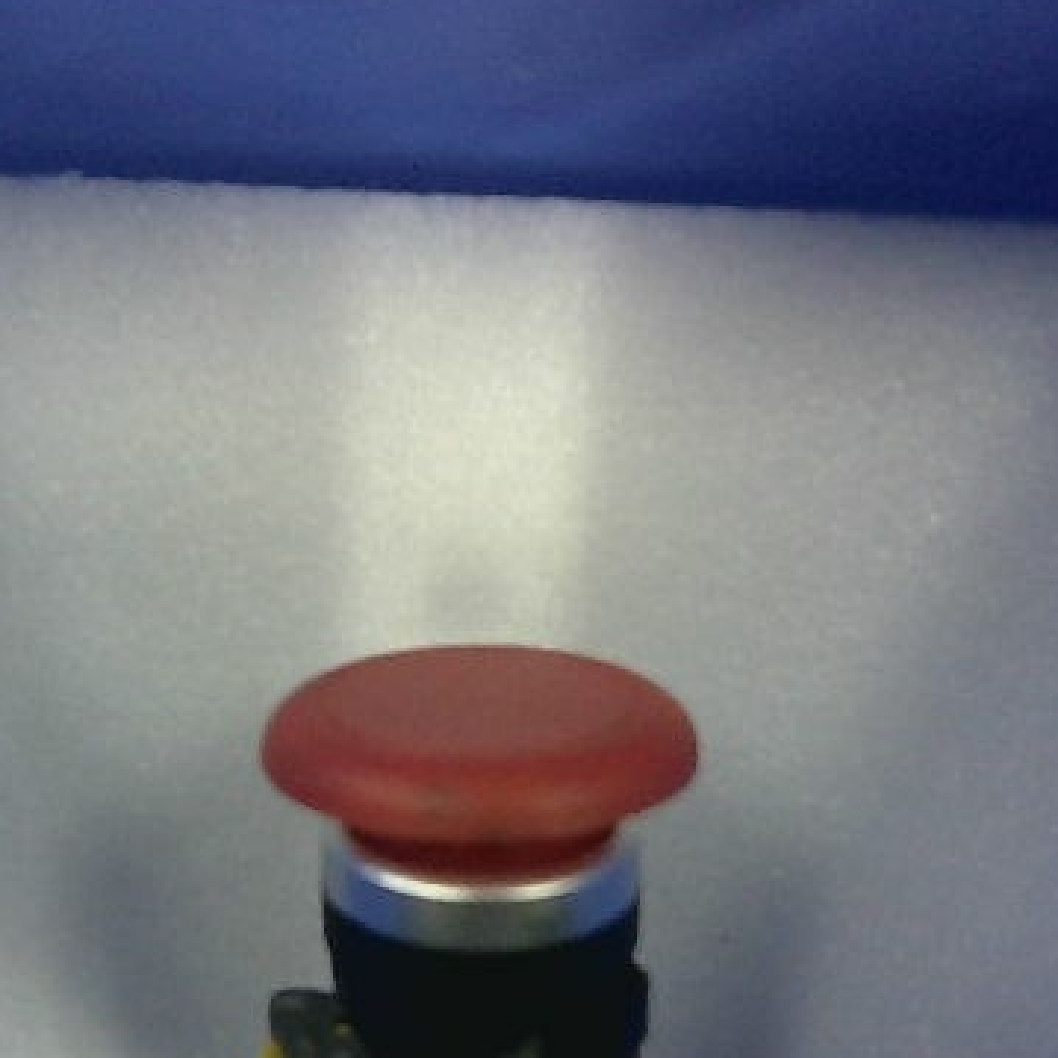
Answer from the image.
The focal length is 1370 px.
[request] how long is the red-capped button at (467,758)
Tell me briefly.
[reply] About 4.4cm, I think.
[request] Need depth of the red-capped button at (467,758) from the camera. Tell me briefly.
[reply] Approximately 12.6cm.
